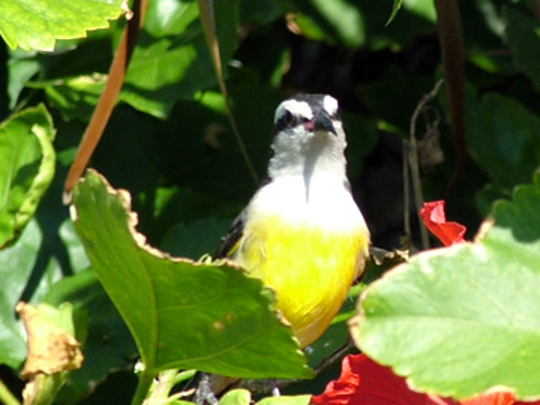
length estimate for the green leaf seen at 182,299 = 7.9 centimeters
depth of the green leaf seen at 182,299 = 51.2 centimeters
